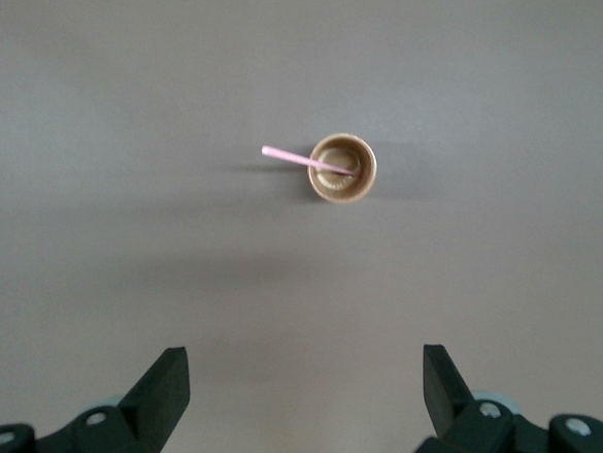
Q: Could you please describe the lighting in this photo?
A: The lighting is soft and somewhat dim, with faint, blurry shadows on the surface.
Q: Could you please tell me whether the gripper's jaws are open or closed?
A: They are open.
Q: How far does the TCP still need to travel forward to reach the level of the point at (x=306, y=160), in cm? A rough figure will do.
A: About 32cm, forward only.
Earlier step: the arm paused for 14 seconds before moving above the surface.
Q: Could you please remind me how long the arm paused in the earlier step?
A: 14 seconds
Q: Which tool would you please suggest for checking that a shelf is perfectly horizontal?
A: A spirit level
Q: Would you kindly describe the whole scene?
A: A round tan cup with a thin pink stick leaning in it sits on a plain grey surface. Two dark gripper jaws are visible at the bottom corners of the view. Nothing else is on the surface.
